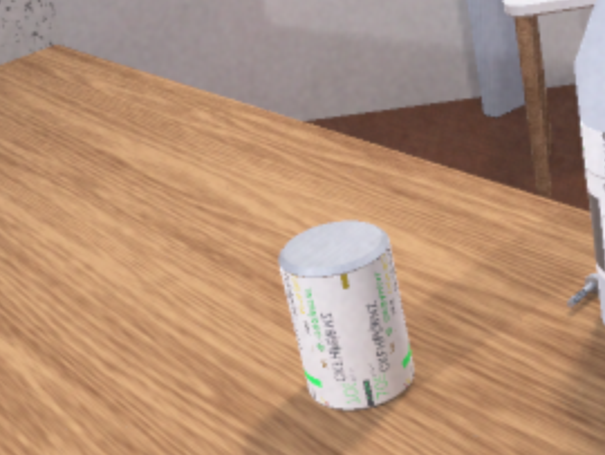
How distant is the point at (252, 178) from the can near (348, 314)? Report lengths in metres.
0.472
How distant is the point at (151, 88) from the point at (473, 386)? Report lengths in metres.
0.886
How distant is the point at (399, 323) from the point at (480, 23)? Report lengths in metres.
2.135
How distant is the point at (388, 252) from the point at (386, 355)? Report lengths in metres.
0.069
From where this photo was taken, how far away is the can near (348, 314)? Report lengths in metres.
0.767
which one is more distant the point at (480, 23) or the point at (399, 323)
point at (480, 23)
